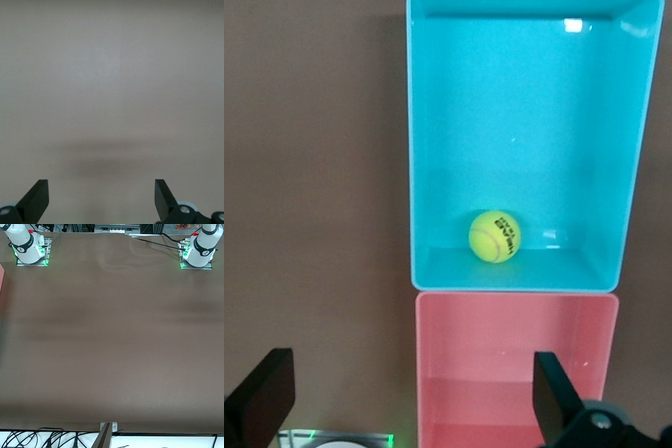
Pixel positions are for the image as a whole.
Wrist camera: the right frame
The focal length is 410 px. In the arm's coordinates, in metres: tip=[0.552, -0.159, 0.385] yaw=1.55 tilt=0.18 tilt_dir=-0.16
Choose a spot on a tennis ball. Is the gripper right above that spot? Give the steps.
Tennis ball: pixel (496, 236)
Spot straight below the gripper: (440, 170)
Gap right in the picture ≈ 0.070 m
Gap up in the picture ≈ -0.072 m
Picture right, in the arm's axes = (cos(yaw), sin(yaw)) = (cos(1.55), sin(1.55)) = (0.021, 1.000)
Picture up, in the arm's axes = (-sin(yaw), cos(yaw)) = (-1.000, 0.021)
Move = gap right * picture right + gap up * picture up = 0.070 * (0.021, 1.000) + (-0.072) * (-1.000, 0.021) = (0.073, 0.068) m
Goal = tip + move = (0.552, -0.159) + (0.073, 0.068) = (0.625, -0.091) m
Length of the move = sqrt(0.073^2 + 0.068^2) = 0.100 m
Lined up (within 0.02 m)? 0.100 >= 0.02, so no
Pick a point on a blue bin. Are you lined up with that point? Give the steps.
Blue bin: pixel (531, 22)
Spot straight below the gripper: (440, 170)
Gap right in the picture ≈ 0.109 m
Gap up in the picture ≈ 0.176 m
Picture right, in the arm's axes = (cos(yaw), sin(yaw)) = (cos(1.55), sin(1.55)) = (0.021, 1.000)
Picture up, in the arm's axes = (-sin(yaw), cos(yaw)) = (-1.000, 0.021)
Move = gap right * picture right + gap up * picture up = 0.109 * (0.021, 1.000) + 0.176 * (-1.000, 0.021) = (-0.174, 0.113) m
Goal = tip + move = (0.552, -0.159) + (-0.174, 0.113) = (0.378, -0.046) m
Length of the move = sqrt((-0.174)^2 + 0.113^2) = 0.207 m
Lined up (within 0.02 m)? 0.207 >= 0.02, so no
